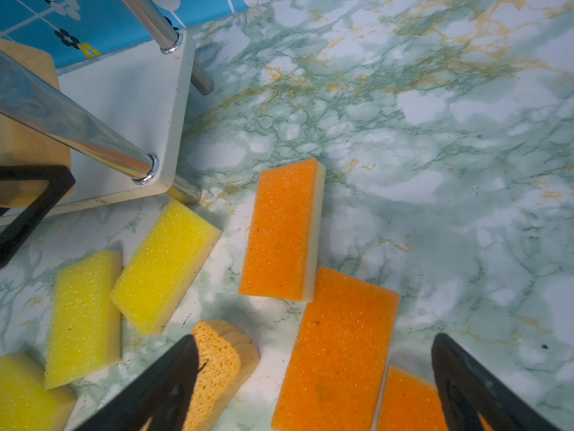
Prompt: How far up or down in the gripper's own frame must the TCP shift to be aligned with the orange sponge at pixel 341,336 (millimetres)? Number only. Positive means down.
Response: 75

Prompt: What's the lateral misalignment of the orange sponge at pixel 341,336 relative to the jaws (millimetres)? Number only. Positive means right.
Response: 23

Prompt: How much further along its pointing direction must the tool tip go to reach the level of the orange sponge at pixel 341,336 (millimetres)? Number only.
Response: 59

